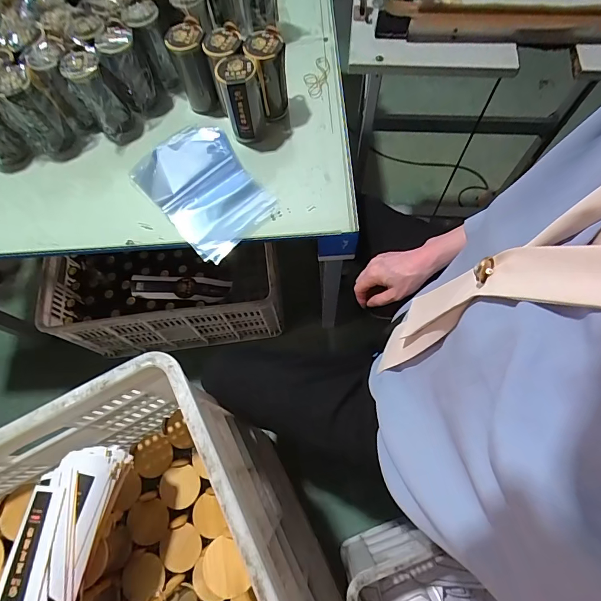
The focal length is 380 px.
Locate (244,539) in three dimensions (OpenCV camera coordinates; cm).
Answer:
(-5.8, 24.4, 39.0)

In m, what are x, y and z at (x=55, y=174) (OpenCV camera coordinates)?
(-0.452, -0.233, 0.705)

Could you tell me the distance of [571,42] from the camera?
1.844 feet

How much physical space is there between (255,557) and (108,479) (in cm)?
22.0

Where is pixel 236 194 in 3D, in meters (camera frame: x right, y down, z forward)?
(-0.115, -0.189, 0.683)

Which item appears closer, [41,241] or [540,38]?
[540,38]

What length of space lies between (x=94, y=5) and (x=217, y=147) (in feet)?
1.052

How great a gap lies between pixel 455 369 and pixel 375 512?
0.859 meters

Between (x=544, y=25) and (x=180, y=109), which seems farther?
(x=180, y=109)

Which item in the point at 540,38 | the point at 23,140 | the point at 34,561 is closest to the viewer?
the point at 34,561

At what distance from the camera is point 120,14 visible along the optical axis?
675mm

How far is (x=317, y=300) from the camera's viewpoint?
1.141 metres

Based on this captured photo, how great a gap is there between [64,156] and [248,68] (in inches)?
15.12

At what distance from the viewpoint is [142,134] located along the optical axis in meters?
0.733

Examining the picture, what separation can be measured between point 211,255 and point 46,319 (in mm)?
555

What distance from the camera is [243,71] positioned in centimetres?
63.0

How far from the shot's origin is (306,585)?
1.968 ft

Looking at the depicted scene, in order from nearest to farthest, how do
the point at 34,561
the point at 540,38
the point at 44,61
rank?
1. the point at 34,561
2. the point at 540,38
3. the point at 44,61

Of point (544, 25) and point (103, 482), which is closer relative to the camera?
point (103, 482)

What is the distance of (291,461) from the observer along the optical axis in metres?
1.039

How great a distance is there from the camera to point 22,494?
500 mm

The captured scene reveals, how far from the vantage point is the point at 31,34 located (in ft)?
2.156

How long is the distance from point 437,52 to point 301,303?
0.714 m
